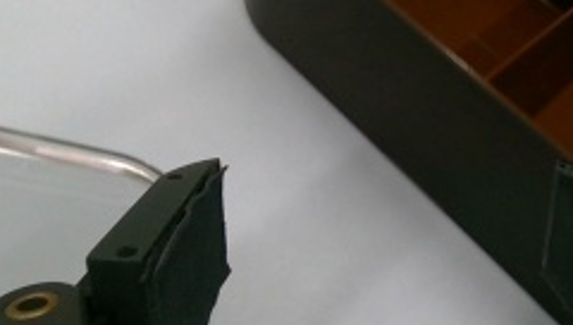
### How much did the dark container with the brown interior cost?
I can't tell from the photo how much the dark container cost.

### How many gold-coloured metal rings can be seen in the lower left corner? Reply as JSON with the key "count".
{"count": 1}

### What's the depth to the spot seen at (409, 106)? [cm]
About 16.6 cm.

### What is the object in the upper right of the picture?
A dark box with brown compartments

